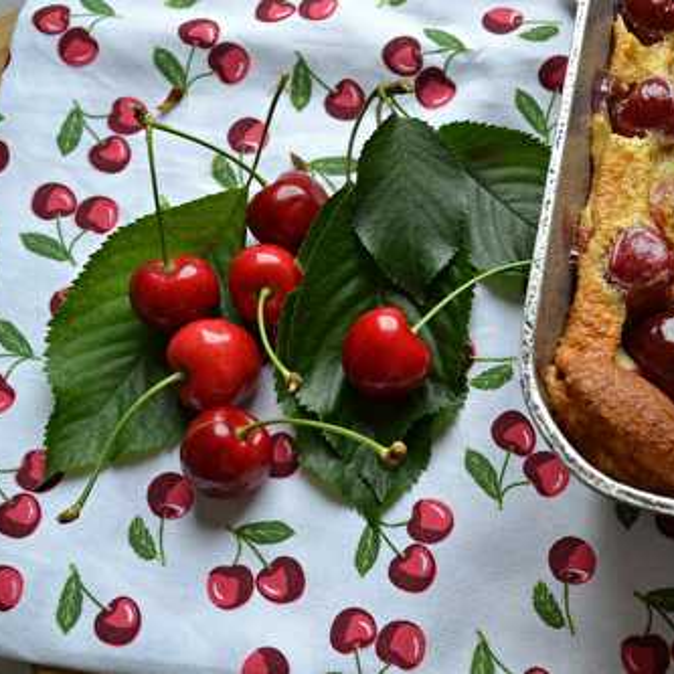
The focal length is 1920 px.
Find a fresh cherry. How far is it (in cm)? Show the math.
Pixel: (225, 452)
Endpoints: (193, 419), (258, 486)
Apparent span = sqrt((258 - 193)**2 + (486 - 419)**2) = 93 px
Physical span ~ 2.2 cm
Distance = focal length * physical span / apparent span = 1920 * 2.2 / 93 = 45.4 cm
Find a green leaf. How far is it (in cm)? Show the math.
Pixel: (122, 341)
Endpoints: (63, 470), (205, 197)
Apparent span = sqrt((205 - 63)**2 + (470 - 197)**2) = 308 px
Physical span ~ 7.8 cm
Distance = focal length * physical span / apparent span = 1920 * 7.8 / 308 = 48.6 cm
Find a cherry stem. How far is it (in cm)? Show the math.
Pixel: (343, 432)
Endpoints: (247, 424), (405, 452)
Apparent span = sqrt((405 - 247)**2 + (452 - 424)**2) = 160 px
Physical span ~ 3.8 cm
Distance = focal length * physical span / apparent span = 1920 * 3.8 / 160 = 45.6 cm
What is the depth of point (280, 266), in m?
0.479
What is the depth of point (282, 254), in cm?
48.2
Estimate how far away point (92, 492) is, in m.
0.475
